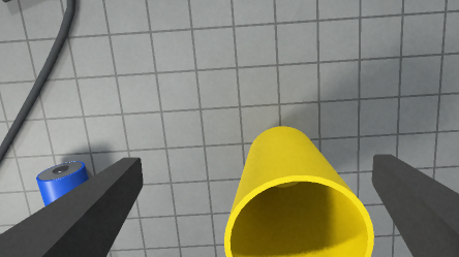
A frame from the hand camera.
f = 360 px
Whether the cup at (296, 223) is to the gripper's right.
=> yep
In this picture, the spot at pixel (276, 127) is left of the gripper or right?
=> right
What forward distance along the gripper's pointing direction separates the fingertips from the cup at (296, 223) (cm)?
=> roughly 11.3 cm
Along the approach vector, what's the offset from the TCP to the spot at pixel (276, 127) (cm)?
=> roughly 15.8 cm
